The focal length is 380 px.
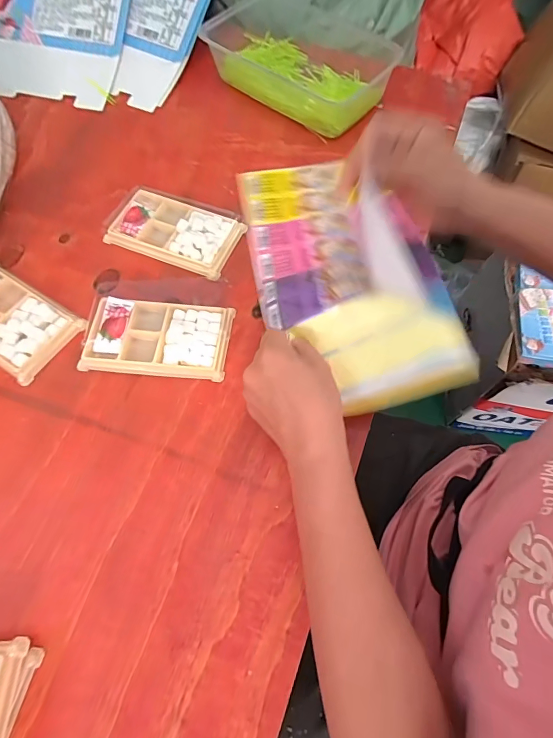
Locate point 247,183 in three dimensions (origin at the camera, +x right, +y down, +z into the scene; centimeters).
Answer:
(-3.2, -22.4, 47.0)

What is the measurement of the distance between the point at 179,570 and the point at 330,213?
0.387 m

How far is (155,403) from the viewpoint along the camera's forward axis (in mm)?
368

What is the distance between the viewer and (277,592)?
300 mm

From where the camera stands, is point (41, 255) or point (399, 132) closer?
point (399, 132)

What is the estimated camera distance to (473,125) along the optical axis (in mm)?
901

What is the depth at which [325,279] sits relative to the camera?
0.378m

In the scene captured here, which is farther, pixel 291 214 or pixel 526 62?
pixel 526 62

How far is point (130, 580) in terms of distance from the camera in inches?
12.18

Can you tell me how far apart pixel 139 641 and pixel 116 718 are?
0.148 ft

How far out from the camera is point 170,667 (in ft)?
0.928

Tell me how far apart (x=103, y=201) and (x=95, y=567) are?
0.387 metres

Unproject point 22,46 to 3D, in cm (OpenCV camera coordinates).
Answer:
(-33.7, -43.4, 55.4)

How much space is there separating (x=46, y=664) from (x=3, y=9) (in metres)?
0.770

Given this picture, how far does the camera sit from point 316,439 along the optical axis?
0.895ft

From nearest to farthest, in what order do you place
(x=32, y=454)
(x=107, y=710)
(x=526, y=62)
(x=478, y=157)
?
(x=107, y=710)
(x=32, y=454)
(x=526, y=62)
(x=478, y=157)

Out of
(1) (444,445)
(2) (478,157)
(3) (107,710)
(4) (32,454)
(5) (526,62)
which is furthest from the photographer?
(2) (478,157)

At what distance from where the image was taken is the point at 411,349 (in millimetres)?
316

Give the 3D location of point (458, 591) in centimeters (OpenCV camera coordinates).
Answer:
(13.7, 16.6, 27.1)

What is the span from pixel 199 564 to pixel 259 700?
101mm

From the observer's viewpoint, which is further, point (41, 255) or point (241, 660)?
point (41, 255)

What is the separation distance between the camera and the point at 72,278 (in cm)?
42.8

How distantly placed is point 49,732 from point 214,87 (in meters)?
0.689
